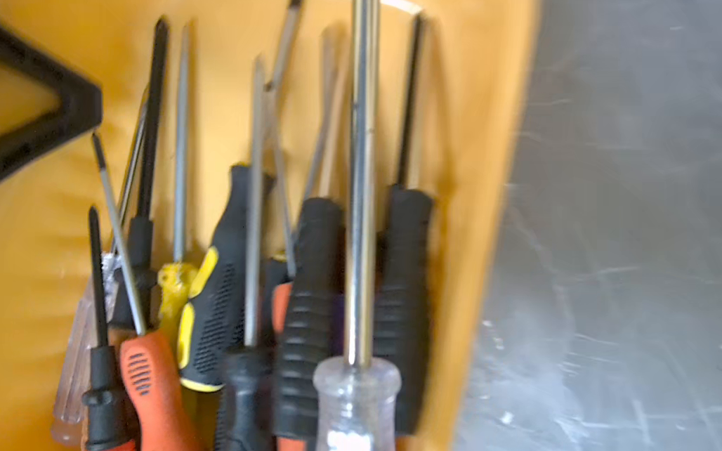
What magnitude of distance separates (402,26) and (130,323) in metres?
0.155

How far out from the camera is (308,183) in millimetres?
196

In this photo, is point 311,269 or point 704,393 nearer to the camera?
point 311,269

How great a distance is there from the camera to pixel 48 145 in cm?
16.2

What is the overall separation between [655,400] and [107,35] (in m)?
0.254

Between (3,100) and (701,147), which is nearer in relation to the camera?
(3,100)

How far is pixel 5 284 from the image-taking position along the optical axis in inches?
6.60

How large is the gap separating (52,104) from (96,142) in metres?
0.027

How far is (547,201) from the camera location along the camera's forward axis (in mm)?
191

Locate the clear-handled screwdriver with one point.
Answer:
(363, 153)

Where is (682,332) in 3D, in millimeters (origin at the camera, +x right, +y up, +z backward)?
(120, -38, -184)

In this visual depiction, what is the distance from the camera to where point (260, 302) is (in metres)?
0.170

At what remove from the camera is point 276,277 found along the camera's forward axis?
173mm

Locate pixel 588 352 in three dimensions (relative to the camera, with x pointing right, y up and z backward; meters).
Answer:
(0.087, -0.046, -0.186)

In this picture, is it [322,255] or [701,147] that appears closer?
[322,255]

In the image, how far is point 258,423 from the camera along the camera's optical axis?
0.151 meters

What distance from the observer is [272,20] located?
0.665ft

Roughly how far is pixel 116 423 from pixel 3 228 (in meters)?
0.078
